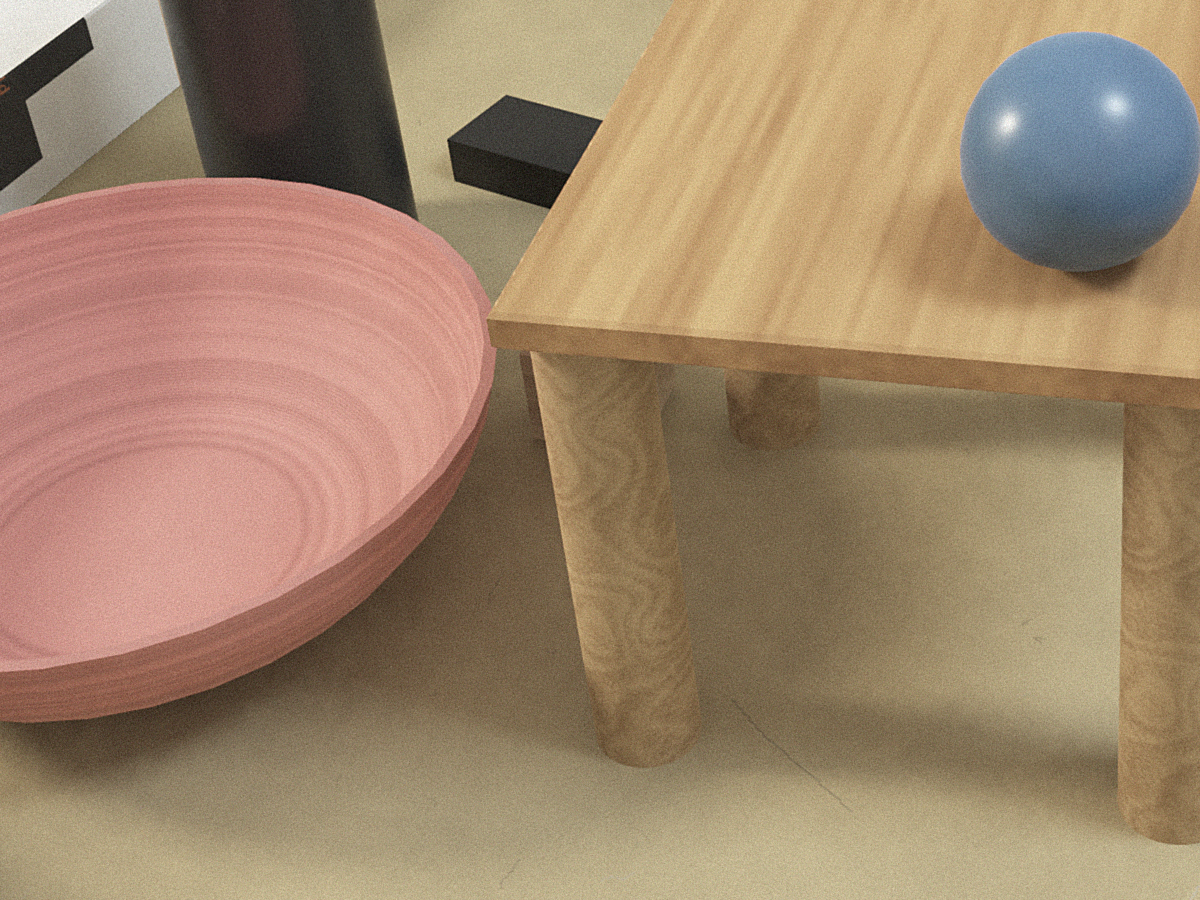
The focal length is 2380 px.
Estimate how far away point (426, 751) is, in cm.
49.5
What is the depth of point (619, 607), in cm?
45.7
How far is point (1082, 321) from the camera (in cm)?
39.4
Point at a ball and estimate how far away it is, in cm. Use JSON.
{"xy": [1080, 151], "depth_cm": 37.9}
